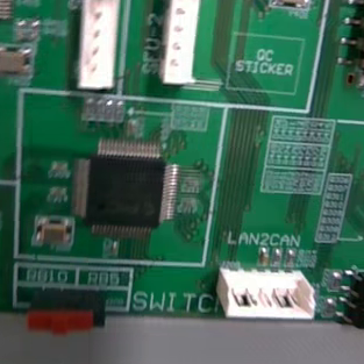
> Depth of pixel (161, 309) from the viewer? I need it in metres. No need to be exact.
0.07 metres
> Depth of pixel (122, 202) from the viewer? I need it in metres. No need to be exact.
0.06 metres
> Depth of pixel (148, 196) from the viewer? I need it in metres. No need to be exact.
0.06 metres
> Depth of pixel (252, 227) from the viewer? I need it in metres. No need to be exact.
0.07 metres
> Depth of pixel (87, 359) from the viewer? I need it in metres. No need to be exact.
0.07 metres
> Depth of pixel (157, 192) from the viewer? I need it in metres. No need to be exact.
0.06 metres
